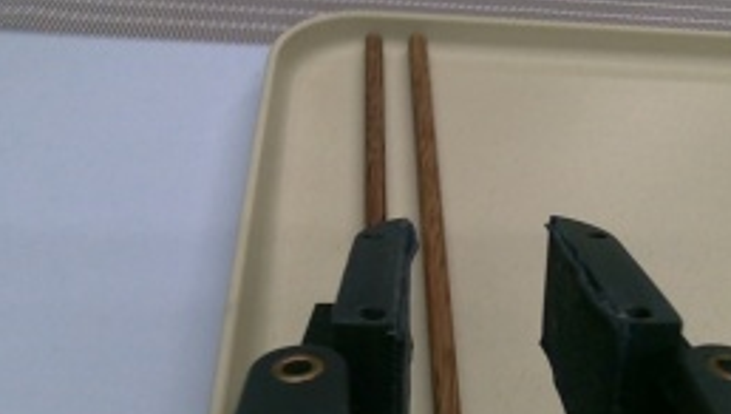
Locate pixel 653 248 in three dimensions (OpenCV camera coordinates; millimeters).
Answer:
(85, 12, 174)

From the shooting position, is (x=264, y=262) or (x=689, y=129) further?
(x=689, y=129)

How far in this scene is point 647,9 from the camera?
28.0 centimetres

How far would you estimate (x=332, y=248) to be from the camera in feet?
0.559

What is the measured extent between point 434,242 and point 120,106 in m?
0.116

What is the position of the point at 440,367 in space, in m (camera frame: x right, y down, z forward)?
(0.018, 0.038, 0.143)

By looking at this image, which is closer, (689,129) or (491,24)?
(689,129)

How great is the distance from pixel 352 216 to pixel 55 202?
0.083m

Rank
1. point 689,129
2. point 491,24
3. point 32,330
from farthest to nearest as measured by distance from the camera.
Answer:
point 491,24
point 689,129
point 32,330

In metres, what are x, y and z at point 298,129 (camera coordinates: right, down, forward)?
(-0.021, -0.025, 0.204)

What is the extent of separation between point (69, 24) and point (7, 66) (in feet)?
0.104

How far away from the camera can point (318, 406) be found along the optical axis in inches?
2.41

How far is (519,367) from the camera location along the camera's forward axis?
0.147m

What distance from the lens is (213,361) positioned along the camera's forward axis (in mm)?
146

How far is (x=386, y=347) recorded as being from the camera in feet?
0.235

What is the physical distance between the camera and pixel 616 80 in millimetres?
233

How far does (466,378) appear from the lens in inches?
5.68

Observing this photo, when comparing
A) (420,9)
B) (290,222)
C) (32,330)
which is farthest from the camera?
(420,9)

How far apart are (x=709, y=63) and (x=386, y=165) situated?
0.149m

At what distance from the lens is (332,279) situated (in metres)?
0.163

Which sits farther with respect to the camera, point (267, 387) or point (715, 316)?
point (715, 316)

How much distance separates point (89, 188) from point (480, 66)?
0.142 meters

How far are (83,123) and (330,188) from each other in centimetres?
8.4
